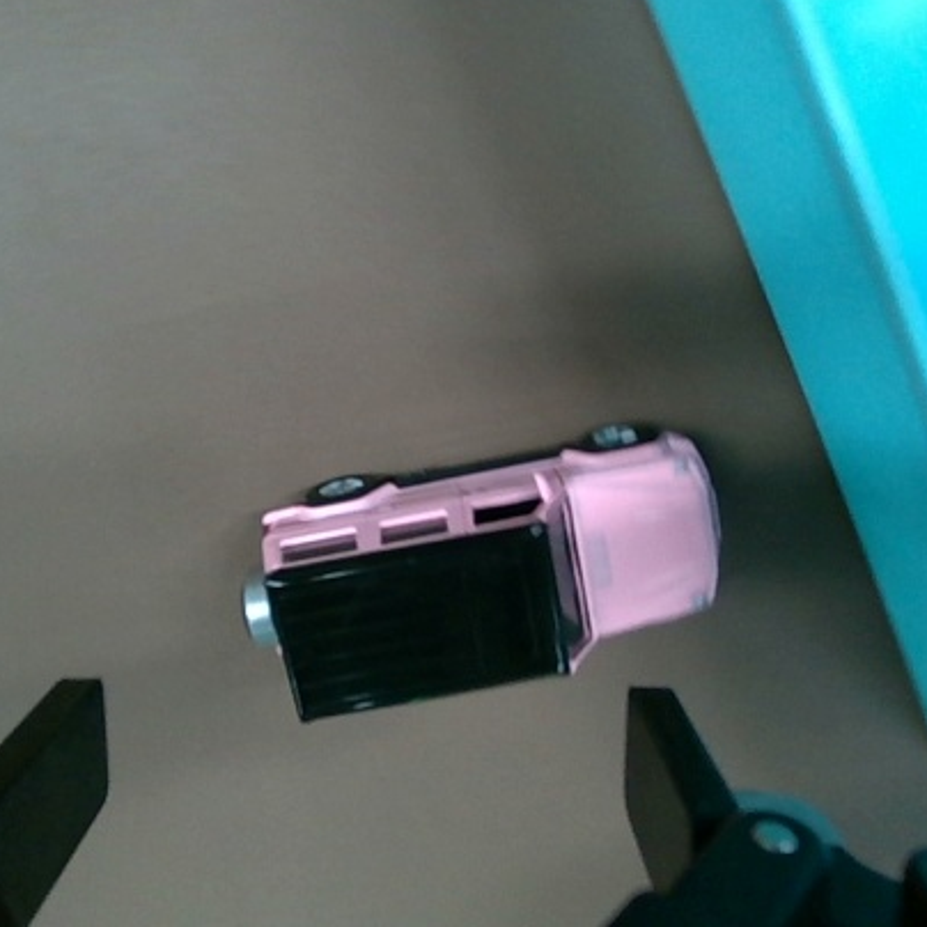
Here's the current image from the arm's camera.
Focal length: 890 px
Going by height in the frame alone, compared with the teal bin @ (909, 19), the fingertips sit lower.
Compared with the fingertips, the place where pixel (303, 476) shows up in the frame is higher.
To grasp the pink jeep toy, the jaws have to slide right.
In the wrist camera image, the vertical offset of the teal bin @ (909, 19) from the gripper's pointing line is 148 millimeters up.
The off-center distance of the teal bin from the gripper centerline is 142 millimeters to the right.
